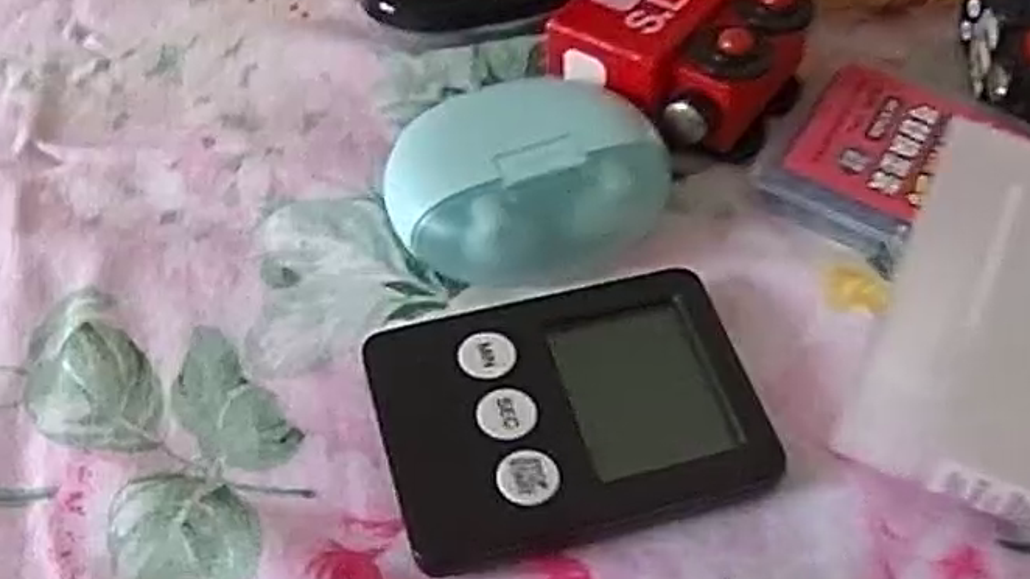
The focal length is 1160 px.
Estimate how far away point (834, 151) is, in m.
0.254
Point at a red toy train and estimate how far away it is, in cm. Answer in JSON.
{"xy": [685, 41], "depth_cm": 25.0}
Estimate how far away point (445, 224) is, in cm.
22.8
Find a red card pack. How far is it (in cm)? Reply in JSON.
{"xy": [864, 161], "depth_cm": 25.3}
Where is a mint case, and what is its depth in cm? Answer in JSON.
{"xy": [526, 187], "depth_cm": 22.8}
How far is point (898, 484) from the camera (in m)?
0.212
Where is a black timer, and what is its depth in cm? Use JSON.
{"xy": [565, 410], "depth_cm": 21.1}
